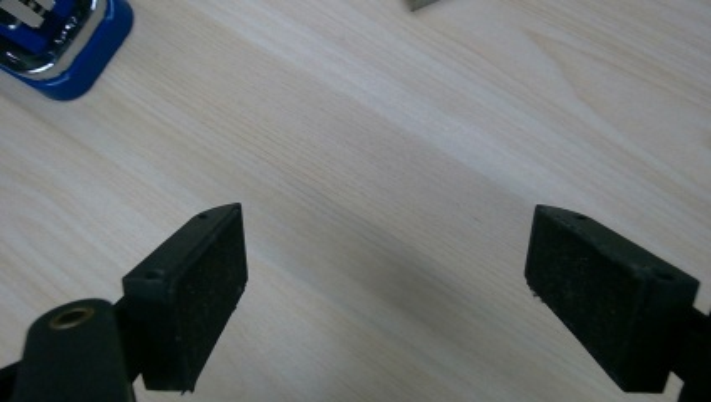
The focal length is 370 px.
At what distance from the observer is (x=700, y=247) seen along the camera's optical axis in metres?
0.147

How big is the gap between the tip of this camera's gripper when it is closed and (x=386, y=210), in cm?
4.3

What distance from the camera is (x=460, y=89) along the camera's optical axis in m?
0.161

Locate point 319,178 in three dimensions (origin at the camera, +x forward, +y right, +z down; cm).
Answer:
(15.8, -1.5, -1.0)

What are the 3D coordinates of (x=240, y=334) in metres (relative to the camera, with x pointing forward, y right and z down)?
(0.149, -0.047, 0.054)

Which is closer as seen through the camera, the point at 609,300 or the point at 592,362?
the point at 609,300

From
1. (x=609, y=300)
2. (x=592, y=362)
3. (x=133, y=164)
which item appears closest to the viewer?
(x=609, y=300)

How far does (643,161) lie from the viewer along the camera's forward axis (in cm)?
15.3

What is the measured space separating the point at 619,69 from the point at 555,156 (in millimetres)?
50

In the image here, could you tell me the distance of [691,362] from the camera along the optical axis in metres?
0.064

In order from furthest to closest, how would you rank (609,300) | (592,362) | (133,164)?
(133,164), (592,362), (609,300)

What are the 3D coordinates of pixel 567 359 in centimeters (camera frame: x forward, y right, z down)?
(14.3, 8.4, 6.2)

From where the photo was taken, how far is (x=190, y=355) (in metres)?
0.069

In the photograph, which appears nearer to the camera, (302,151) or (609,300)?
(609,300)

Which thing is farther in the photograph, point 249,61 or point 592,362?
point 249,61

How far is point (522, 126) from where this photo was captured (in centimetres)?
15.7

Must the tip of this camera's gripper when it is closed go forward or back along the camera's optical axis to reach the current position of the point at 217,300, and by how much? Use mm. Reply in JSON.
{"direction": "back", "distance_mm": 32}

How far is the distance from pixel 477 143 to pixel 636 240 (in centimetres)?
7.6

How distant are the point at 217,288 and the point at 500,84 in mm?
144

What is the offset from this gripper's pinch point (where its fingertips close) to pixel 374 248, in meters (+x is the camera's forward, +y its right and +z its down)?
(0.040, 0.000, 0.011)

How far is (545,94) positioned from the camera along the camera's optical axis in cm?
15.9

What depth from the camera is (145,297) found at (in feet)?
0.207

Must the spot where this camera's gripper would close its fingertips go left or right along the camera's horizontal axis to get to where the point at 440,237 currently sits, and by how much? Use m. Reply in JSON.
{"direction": "right", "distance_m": 0.027}

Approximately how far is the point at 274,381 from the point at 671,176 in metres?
0.185

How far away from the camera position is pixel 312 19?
17.0 cm

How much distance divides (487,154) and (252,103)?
10.6 centimetres

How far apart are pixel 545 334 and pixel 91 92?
226 millimetres
